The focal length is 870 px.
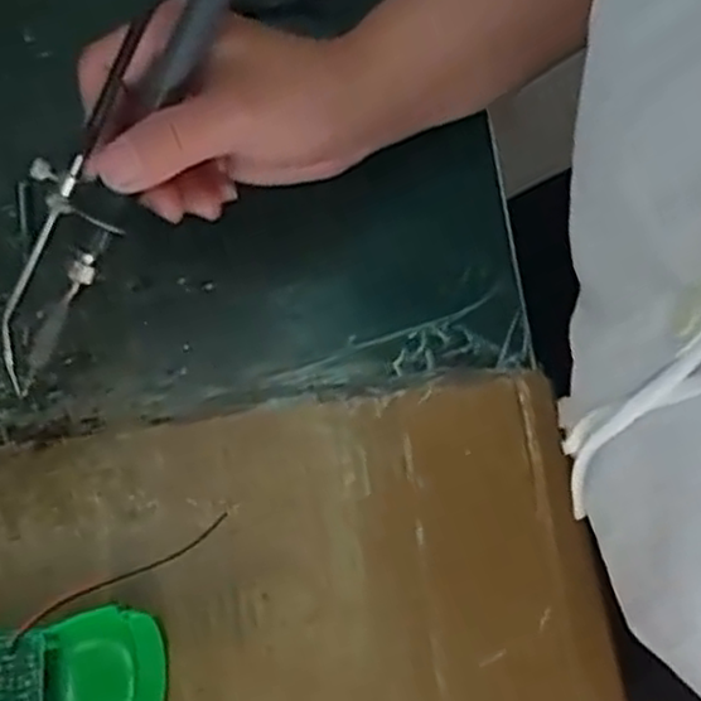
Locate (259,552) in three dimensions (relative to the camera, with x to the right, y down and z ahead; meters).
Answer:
(-0.036, 0.081, 0.337)

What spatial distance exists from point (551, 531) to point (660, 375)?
0.406ft

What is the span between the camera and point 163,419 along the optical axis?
361 mm

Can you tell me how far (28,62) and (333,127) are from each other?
156mm

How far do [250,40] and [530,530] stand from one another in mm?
213

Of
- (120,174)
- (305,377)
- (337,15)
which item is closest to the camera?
(120,174)

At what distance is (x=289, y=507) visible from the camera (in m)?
0.345

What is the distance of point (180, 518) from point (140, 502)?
0.018 metres

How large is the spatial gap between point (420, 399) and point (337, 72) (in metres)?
0.130

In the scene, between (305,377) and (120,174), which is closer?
(120,174)

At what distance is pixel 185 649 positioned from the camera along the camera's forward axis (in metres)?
0.321

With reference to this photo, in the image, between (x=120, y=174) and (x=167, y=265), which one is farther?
(x=167, y=265)

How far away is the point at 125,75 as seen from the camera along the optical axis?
12.95 inches

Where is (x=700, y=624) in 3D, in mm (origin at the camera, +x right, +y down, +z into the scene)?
(96, 75, 229)

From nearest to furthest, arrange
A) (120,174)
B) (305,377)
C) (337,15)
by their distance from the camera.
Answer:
1. (120,174)
2. (305,377)
3. (337,15)

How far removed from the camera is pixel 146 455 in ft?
1.156

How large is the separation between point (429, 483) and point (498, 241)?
0.109m

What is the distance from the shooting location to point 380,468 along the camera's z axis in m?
0.350

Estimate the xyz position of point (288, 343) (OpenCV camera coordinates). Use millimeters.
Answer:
(-27, -1, 374)

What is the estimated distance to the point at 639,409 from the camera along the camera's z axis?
0.772 feet

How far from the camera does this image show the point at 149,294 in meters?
0.380

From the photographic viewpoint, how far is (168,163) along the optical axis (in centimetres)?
32.8

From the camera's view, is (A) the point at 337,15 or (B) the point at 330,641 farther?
(A) the point at 337,15
